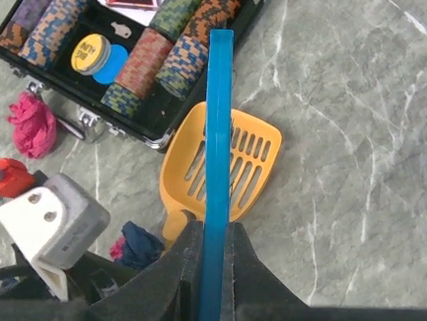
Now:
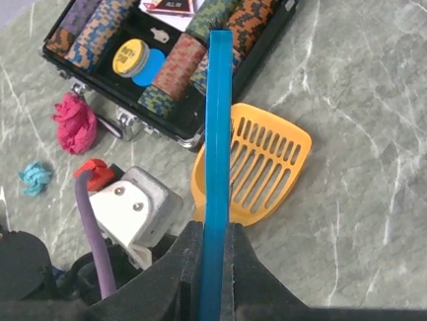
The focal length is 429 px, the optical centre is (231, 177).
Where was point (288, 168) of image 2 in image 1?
[259, 165]
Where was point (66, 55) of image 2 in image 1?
[20, 52]
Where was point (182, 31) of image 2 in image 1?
[146, 25]
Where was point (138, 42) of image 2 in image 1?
[98, 38]
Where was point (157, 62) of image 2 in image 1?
[119, 59]
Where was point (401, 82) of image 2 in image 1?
[373, 77]
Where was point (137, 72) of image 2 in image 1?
[98, 69]
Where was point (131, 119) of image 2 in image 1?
[94, 119]
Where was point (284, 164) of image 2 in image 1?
[255, 161]
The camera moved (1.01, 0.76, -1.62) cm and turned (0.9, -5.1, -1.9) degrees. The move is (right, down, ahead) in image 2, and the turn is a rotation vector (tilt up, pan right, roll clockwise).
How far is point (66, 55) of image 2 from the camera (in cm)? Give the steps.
Match in image 1: (20, 52)
Lens distortion: small
With the camera's turn undone = (20, 52) rotated by (-0.9, 5.1, 1.9) degrees = (70, 58)
Shift in x = 70 - 66 = 4 px, too small to triangulate
Depth by eye ≈ 53.9 cm
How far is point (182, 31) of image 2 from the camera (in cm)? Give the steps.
Match in image 1: (146, 25)
Lens distortion: small
With the camera's turn undone = (146, 25) rotated by (-0.9, 5.1, 1.9) degrees = (190, 32)
Shift in x = 190 - 182 = 8 px, too small to triangulate
Depth by eye ≈ 50.2 cm
